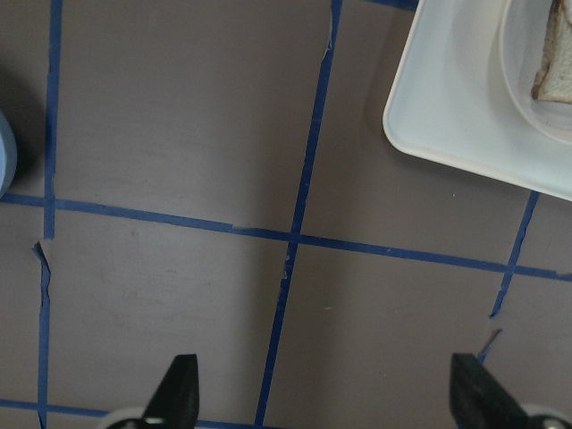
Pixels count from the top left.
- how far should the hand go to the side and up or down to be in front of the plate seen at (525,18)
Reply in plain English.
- 8.1 inches right and 8.5 inches up in the end effector's frame.
